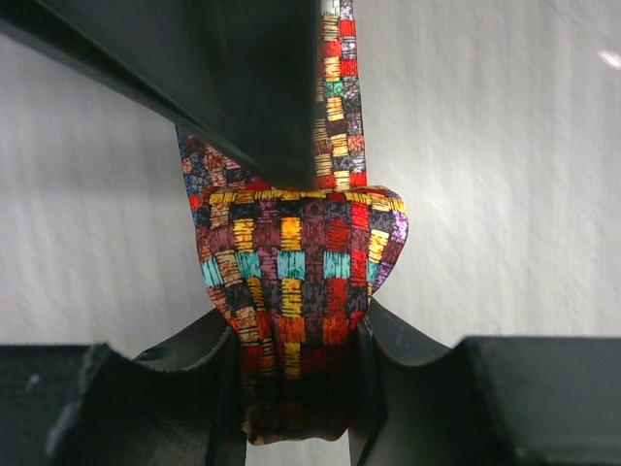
- What's the camera's distance to pixel (31, 120)?
- The camera is 6.0 inches from pixel (31, 120).
- Is pixel (108, 162) less than 8 inches from the camera? Reply YES or NO.
- YES
- What distance separates pixel (88, 195) from the camera?
- I'd estimate 6.1 inches.
- Which is closest to the camera between pixel (210, 69) and pixel (302, 223)?
- Should be pixel (210, 69).
- Compute the norm of the vector from pixel (31, 120) to pixel (88, 195).
- Roughly 1.5 inches.
- How far into the scene is pixel (502, 78), counting from the camera?
- It's 5.7 inches away.
